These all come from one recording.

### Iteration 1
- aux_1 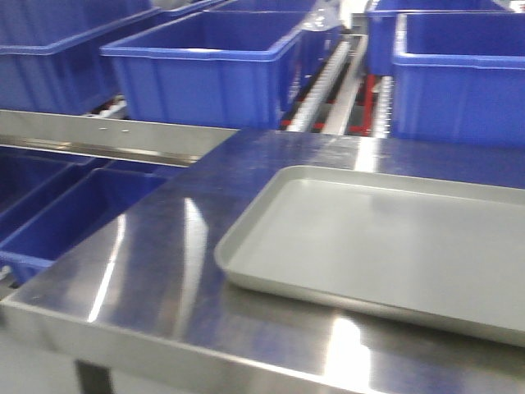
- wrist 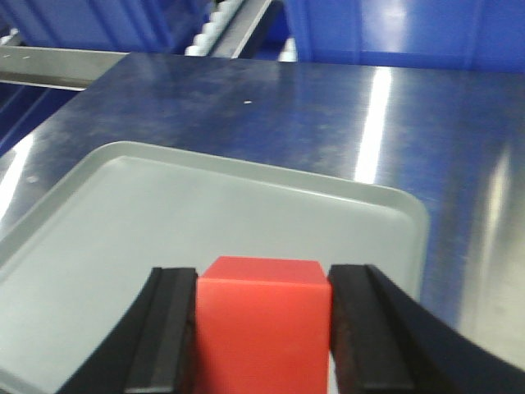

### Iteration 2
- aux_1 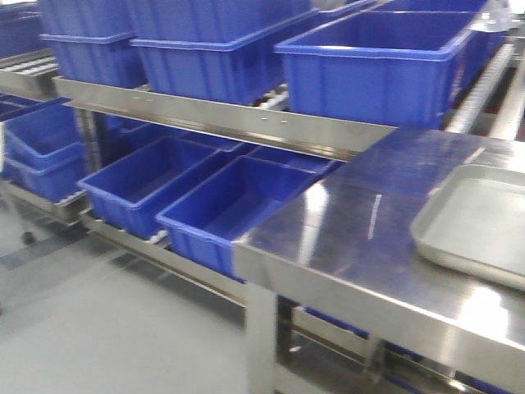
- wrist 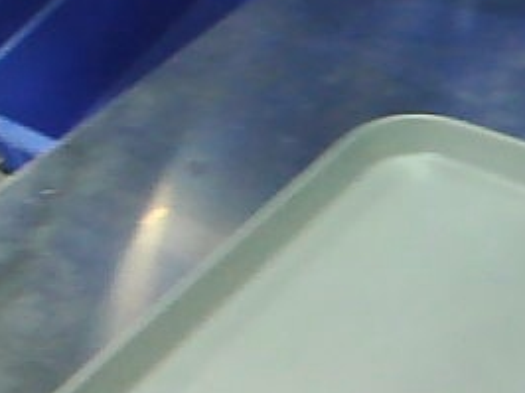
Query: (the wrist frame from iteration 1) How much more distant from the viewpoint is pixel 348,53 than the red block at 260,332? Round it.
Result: Pixel 348,53 is farther by 42 centimetres.
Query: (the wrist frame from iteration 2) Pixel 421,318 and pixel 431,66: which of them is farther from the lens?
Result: Farther: pixel 431,66
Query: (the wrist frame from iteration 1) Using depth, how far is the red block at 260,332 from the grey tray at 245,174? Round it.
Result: They're about 29 centimetres apart.
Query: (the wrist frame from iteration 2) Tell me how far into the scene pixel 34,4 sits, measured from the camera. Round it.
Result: Roughly 124 centimetres from the viewpoint.
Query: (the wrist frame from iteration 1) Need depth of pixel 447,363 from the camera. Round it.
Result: The depth is 7 centimetres.
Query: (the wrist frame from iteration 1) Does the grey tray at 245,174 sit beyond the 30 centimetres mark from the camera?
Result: Yes
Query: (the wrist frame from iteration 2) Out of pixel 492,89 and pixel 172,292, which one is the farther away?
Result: Pixel 492,89 is further.
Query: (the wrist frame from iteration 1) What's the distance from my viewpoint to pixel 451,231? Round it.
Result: That's 31 centimetres.
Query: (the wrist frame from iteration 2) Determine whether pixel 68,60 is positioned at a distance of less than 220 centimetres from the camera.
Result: Yes
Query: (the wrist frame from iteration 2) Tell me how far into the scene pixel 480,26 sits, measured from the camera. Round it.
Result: The camera is 50 centimetres from pixel 480,26.
